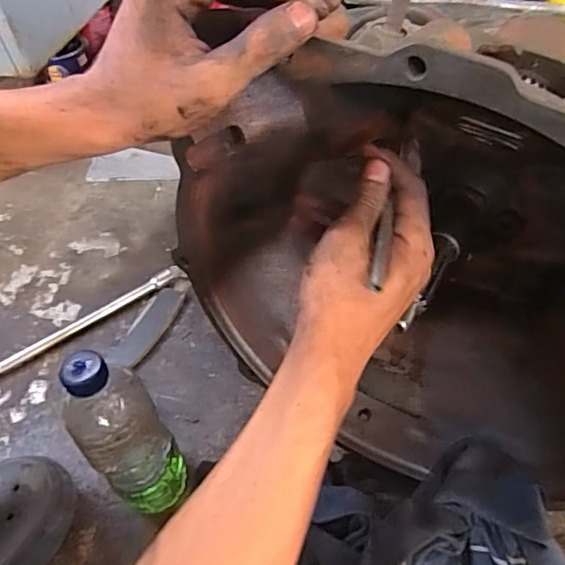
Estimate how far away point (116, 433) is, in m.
0.439
